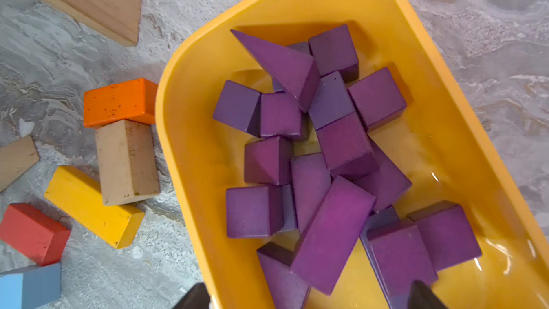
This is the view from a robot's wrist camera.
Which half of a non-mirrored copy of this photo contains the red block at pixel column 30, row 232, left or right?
Left

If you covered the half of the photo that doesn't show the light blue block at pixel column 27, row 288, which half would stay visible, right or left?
Left

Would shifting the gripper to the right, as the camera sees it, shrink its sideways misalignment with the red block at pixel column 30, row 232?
No

